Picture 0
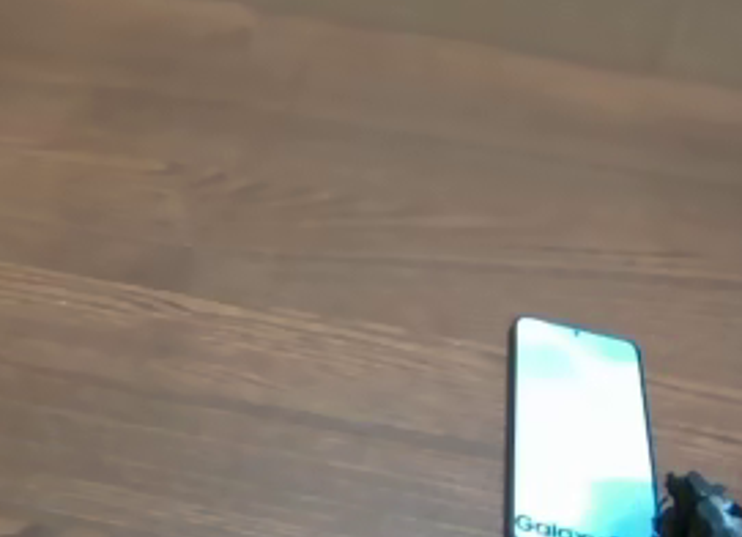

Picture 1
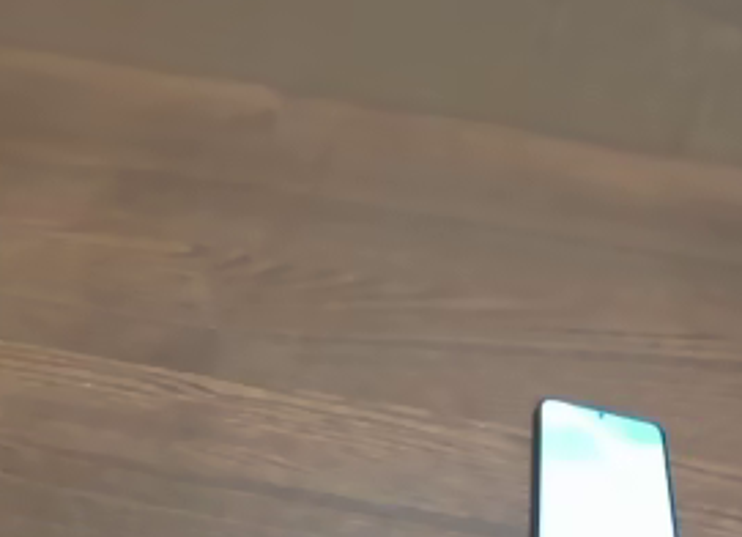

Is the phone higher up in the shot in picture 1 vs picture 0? no
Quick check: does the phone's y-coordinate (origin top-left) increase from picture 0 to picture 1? yes
